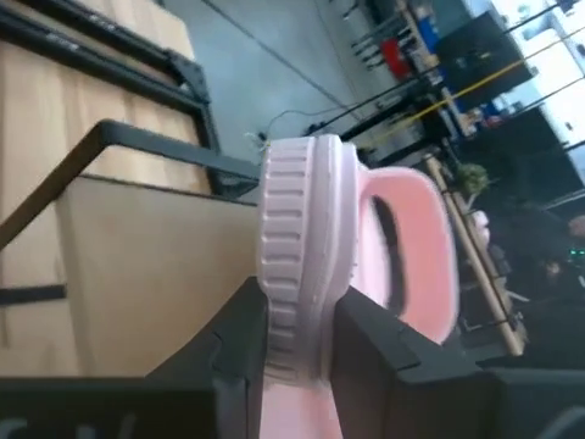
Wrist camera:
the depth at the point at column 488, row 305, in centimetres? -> Approx. 223.9 cm.
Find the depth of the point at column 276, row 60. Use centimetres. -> Approx. 322.4 cm.
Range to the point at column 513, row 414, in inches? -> Approx. 1.6 in.
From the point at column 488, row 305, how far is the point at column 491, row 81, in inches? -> Approx. 52.1 in.
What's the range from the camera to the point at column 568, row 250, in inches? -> Approx. 102.4 in.
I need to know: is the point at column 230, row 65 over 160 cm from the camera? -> Yes.
